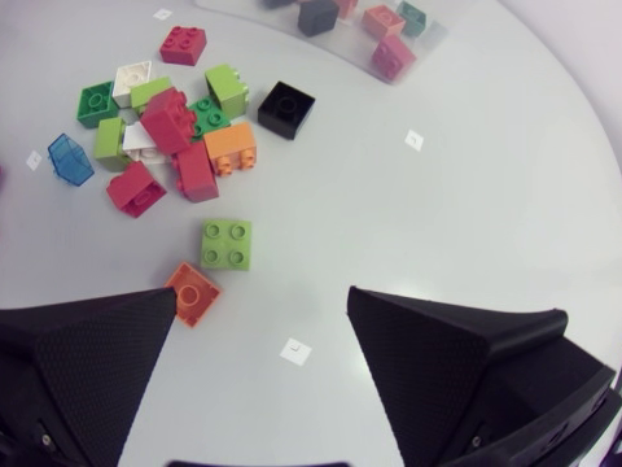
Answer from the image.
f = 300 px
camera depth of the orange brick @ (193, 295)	6.7 inches
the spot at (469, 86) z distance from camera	10.5 inches
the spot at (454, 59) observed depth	10.6 inches
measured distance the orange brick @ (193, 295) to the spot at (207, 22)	9.9 inches
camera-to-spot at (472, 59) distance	10.9 inches
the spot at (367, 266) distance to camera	8.4 inches
